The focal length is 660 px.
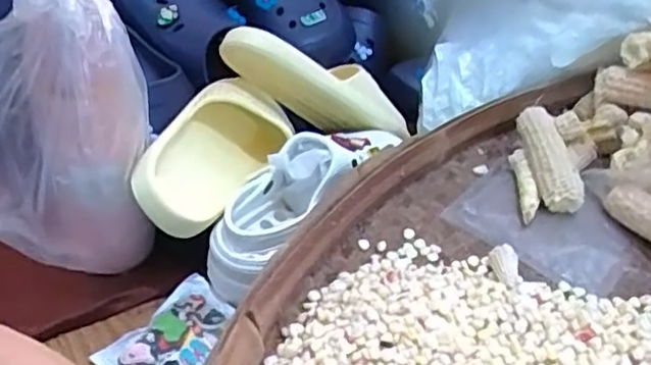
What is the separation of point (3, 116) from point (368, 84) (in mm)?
362

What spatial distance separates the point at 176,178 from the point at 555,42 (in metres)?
0.43

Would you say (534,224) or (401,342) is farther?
(534,224)

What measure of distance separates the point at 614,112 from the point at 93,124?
49.8 centimetres

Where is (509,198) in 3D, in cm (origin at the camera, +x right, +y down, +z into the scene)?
(18.2, 1.6, 64.7)

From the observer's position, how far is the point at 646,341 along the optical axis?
1.665ft

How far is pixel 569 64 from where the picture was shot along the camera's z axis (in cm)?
71.5

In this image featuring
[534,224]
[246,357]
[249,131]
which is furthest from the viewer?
[249,131]

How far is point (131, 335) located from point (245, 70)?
287 mm

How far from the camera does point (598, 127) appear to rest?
2.180ft

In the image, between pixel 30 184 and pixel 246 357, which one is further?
pixel 30 184

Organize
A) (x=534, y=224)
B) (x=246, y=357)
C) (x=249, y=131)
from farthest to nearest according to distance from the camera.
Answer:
(x=249, y=131) → (x=534, y=224) → (x=246, y=357)

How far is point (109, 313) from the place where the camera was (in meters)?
0.57

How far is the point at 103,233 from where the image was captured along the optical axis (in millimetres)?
559

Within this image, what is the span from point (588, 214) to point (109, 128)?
1.435 ft

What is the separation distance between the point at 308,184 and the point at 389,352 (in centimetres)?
18.4

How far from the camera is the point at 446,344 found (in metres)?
0.48

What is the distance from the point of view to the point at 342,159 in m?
0.59

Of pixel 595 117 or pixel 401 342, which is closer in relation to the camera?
pixel 401 342

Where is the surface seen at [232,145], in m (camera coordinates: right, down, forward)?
(-0.094, -0.037, 0.658)

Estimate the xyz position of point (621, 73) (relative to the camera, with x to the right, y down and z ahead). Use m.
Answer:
(0.298, -0.109, 0.661)

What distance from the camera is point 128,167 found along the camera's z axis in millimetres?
520

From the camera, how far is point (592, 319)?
1.707ft
